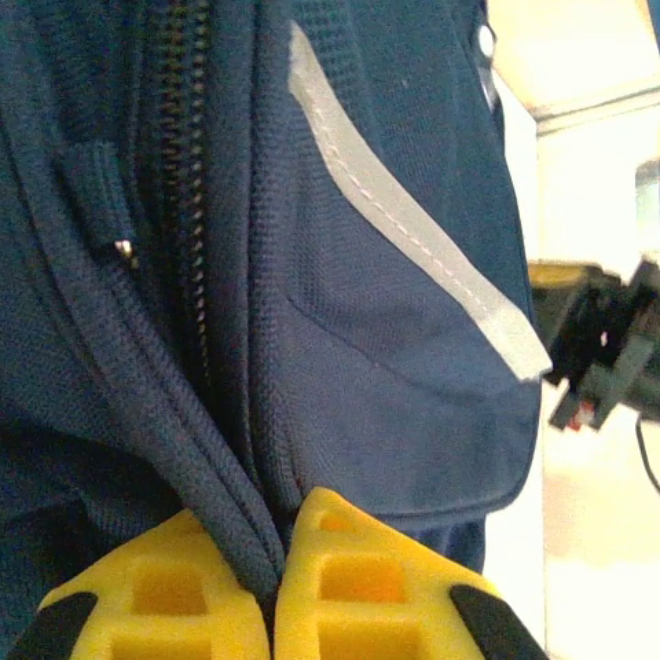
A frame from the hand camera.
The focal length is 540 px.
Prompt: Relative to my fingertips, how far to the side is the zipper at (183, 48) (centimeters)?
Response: Around 1.1 centimeters left.

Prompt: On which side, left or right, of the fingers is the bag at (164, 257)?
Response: Hmm, left.

